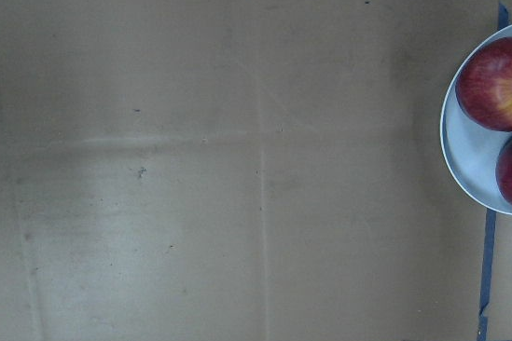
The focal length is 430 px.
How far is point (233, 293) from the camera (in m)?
0.456
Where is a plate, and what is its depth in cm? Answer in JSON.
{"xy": [471, 147], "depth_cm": 41.8}
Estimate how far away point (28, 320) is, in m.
0.463
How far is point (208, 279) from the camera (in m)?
0.453
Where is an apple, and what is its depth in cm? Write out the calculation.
Pixel: (492, 84)
Endpoints: (492, 42), (492, 129)
Span in pixels = 129 − 42 = 87 px
Real span ≈ 7.2 cm
Depth = focal length × real span ÷ span in pixels = 430 × 7.2 ÷ 87 = 35.6 cm
